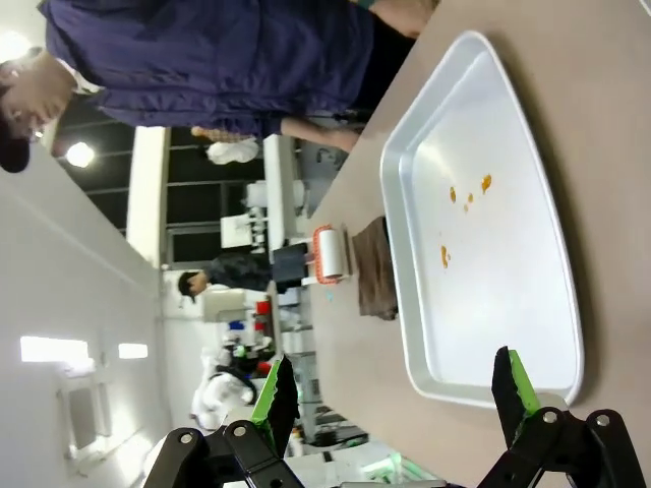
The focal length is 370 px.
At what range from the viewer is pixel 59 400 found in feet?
6.907

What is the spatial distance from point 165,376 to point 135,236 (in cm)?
209.5

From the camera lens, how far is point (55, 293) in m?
2.357

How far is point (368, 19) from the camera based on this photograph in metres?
0.602

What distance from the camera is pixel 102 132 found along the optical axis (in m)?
4.903

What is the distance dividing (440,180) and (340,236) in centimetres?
40.2

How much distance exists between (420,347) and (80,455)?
9.822 feet

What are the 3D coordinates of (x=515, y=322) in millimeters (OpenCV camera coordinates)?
(183, 64, 312)

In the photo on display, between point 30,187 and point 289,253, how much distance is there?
2405 mm

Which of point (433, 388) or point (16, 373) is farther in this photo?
point (16, 373)

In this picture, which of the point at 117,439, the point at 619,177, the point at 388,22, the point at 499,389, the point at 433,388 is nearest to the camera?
the point at 499,389

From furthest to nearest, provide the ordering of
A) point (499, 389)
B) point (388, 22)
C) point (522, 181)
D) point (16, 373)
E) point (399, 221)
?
point (16, 373)
point (388, 22)
point (399, 221)
point (522, 181)
point (499, 389)

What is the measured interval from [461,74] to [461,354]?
31.6 cm

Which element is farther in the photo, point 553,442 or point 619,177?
point 619,177

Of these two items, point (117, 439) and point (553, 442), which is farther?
point (117, 439)

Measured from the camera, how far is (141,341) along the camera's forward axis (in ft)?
13.658

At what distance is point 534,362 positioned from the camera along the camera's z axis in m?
0.284

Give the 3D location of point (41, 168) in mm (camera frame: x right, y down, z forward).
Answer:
(-2132, -664, 2225)

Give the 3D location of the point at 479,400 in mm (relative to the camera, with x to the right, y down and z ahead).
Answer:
(159, 145, 328)

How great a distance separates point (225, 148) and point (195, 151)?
1780 mm

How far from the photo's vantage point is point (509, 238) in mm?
316

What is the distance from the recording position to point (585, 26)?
0.594ft

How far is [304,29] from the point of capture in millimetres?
574
